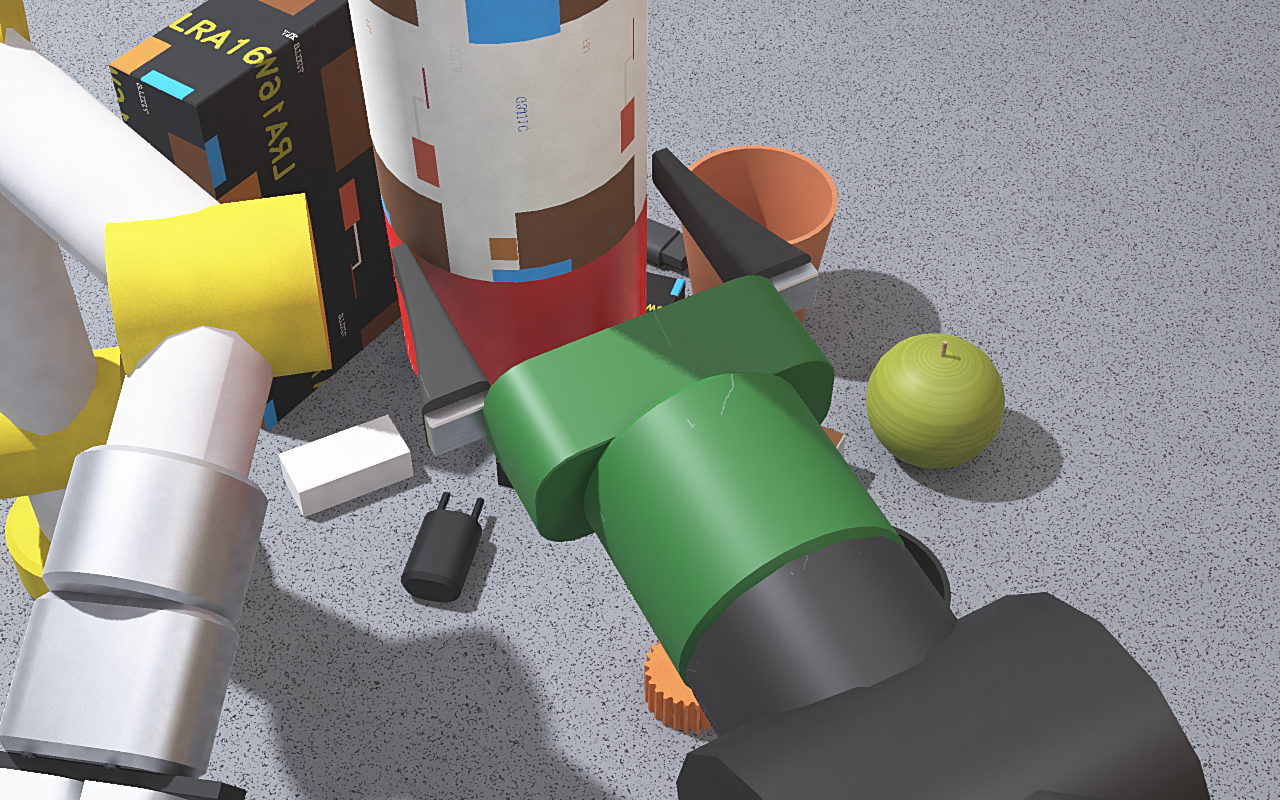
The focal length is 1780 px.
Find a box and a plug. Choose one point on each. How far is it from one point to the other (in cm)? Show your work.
Box: pixel (346, 465), depth ≈ 95.4 cm
Plug: pixel (443, 553), depth ≈ 91.0 cm
Difference across the image ≈ 7.2 cm
Depth difference = 95.4 - 91.0 = 4.4 cm
Straight-line distance = √(difference across the image² + depth difference²) = √(7.2² + 4.4²) = 8.4 cm
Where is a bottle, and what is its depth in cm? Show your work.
Pixel: (513, 162)
Edge pixels: (381, 193), (646, 193)
Size in pixels = 646 - 381 = 265 px
Real size ≈ 8.4 cm
Depth = focal length · real size / size in pixels = 1780 · 8.4 / 265 = 56.4 cm
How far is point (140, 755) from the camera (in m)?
0.576
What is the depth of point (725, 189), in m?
1.040
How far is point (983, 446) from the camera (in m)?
0.954
